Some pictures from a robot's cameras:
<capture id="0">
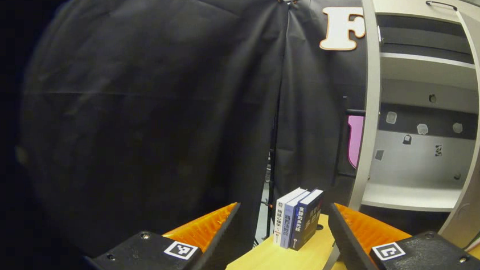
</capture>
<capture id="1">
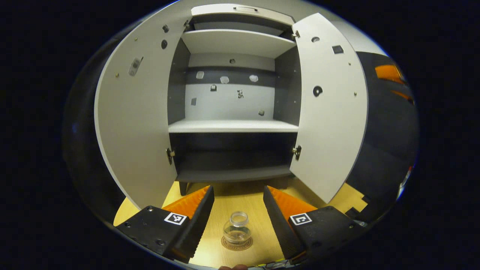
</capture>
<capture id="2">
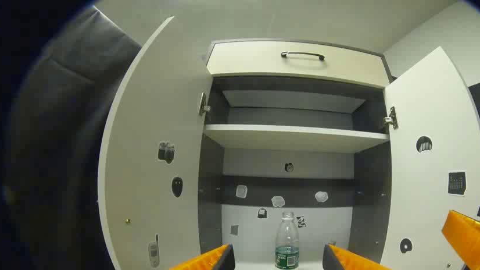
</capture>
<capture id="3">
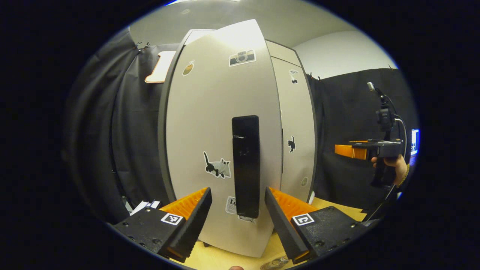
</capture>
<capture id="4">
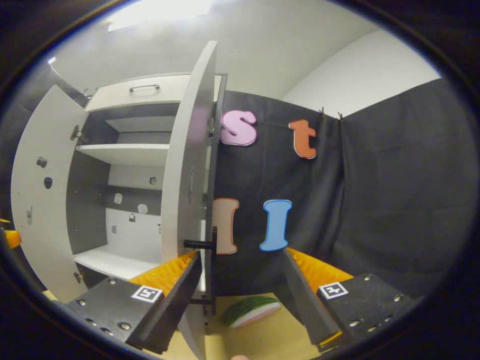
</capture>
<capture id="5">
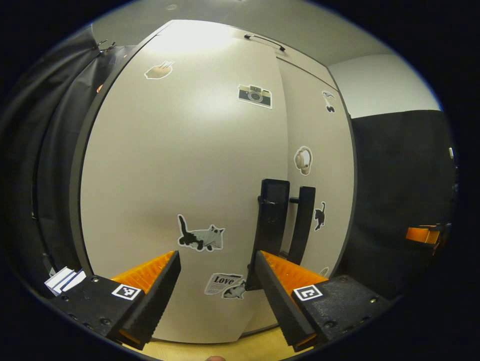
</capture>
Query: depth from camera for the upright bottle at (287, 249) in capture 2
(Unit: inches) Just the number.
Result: 12.7
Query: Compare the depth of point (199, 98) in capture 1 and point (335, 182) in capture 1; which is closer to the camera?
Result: point (335, 182) in capture 1
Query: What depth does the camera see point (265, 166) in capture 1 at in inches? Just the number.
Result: 17.5
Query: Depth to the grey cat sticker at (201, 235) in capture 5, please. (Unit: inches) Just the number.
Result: 6.1
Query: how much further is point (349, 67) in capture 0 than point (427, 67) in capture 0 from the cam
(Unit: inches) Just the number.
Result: 14.0
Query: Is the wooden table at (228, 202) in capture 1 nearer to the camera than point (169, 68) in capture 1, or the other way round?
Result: point (169, 68) in capture 1
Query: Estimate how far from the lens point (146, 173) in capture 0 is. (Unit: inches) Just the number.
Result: 19.5
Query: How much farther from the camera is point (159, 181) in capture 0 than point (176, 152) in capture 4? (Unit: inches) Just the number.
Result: 15.7
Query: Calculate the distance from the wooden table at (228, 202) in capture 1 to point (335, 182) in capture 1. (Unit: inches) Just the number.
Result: 14.2
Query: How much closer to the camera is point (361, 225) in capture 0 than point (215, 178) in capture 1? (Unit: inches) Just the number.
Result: 10.8
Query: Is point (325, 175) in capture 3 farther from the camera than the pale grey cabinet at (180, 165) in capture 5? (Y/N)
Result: Y
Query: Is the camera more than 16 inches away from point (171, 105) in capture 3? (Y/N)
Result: N
